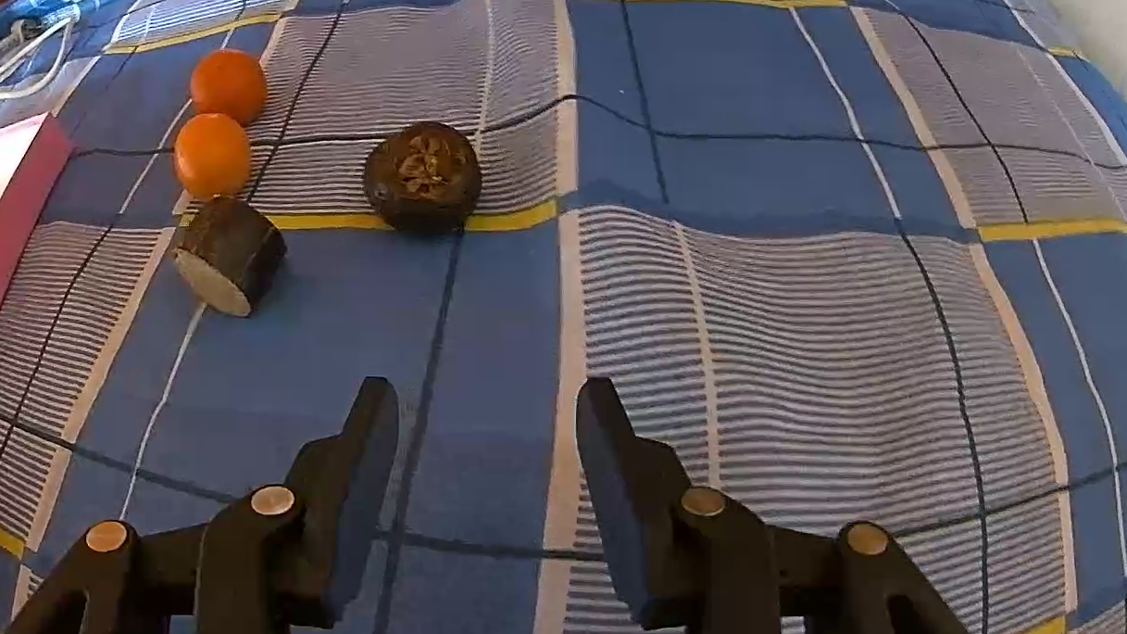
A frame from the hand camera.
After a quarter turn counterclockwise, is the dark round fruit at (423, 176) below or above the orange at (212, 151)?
Above.

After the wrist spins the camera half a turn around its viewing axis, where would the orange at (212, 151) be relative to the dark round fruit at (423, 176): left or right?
Right.

